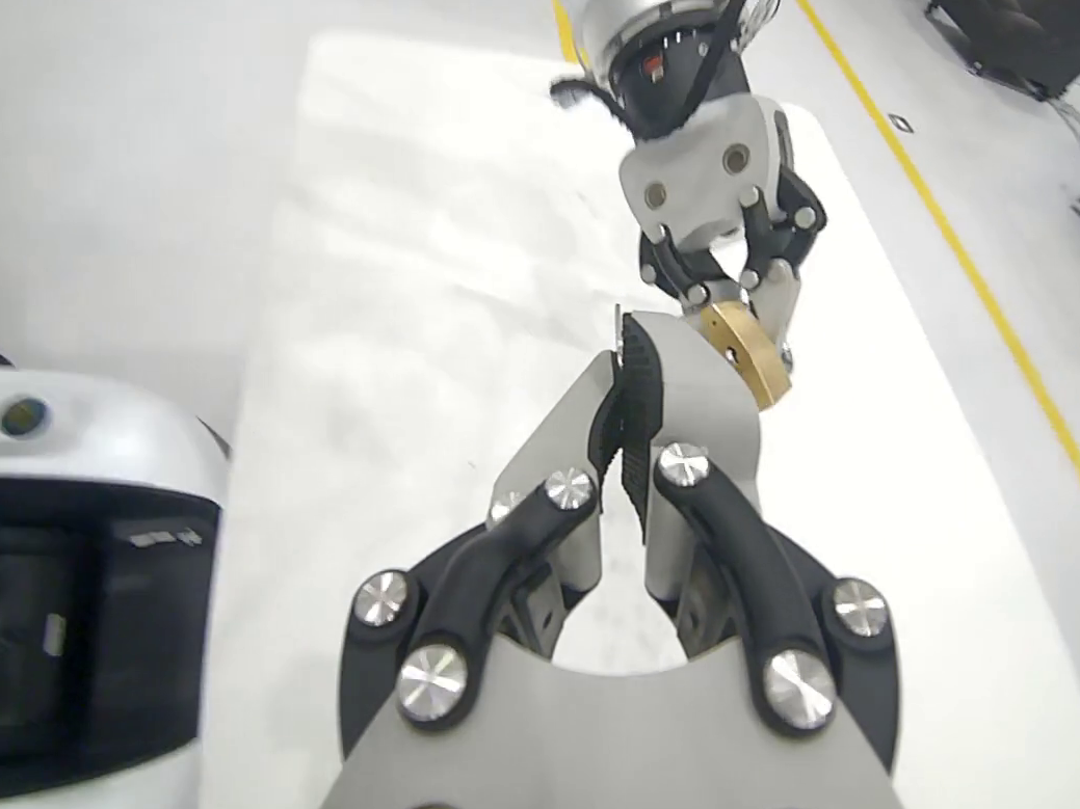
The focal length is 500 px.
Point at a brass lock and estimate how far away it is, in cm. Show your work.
Position in the image: (747, 356)
Edge pixels: (710, 303), (783, 395)
Size in the image = √((783 - 710)² + (395 - 303)²) = 117 px
Actual size ≈ 4.8 cm
Distance = focal length × actual size / size in the image = 500 × 4.8 / 117 = 20.5 cm
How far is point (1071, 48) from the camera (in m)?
3.028
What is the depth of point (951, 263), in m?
1.931
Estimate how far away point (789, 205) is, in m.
0.204
